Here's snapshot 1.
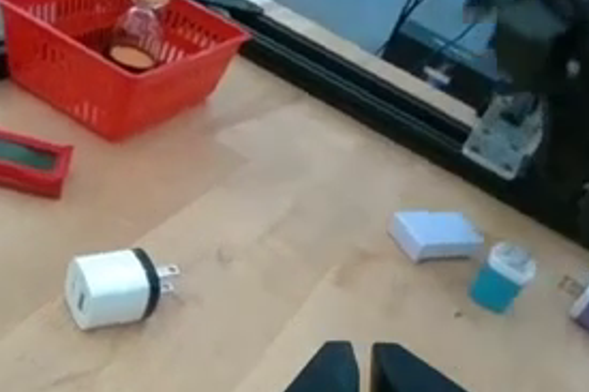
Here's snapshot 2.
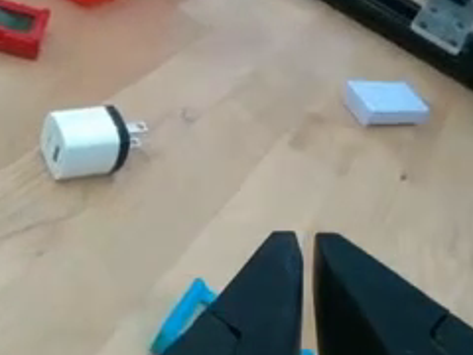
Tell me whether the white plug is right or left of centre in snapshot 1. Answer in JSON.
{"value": "left"}

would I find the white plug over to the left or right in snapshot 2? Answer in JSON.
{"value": "left"}

